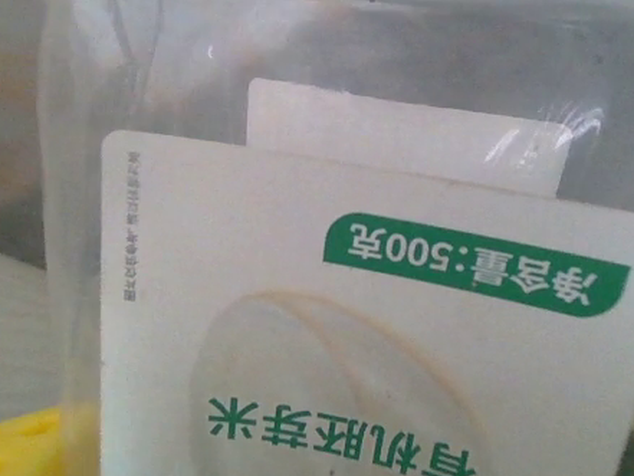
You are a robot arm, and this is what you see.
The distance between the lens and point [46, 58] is 13in.
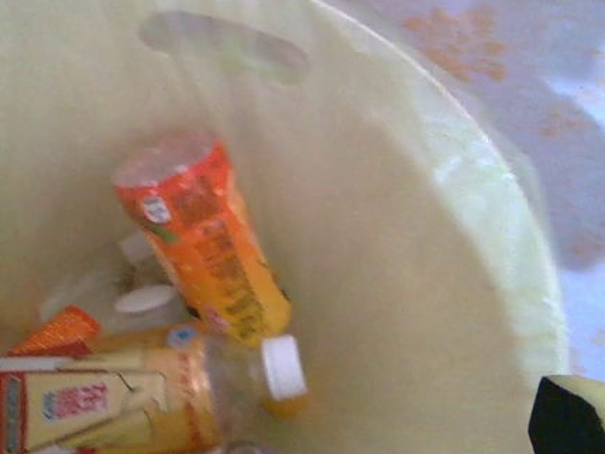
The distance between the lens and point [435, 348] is 11in.
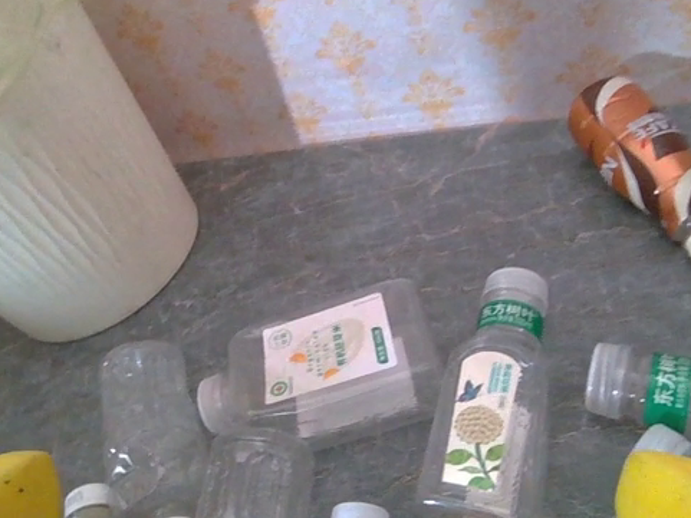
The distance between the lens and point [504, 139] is 21in.
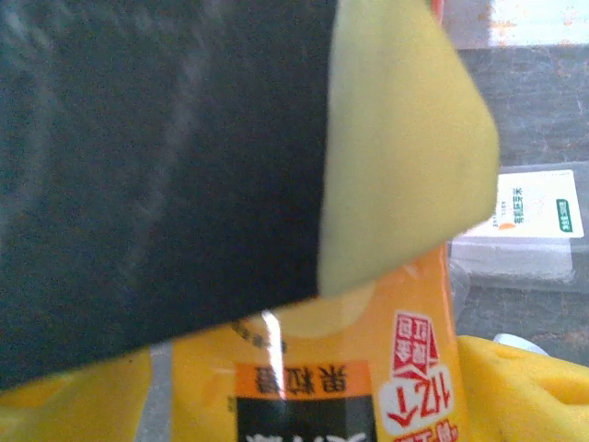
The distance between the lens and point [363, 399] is 2in.
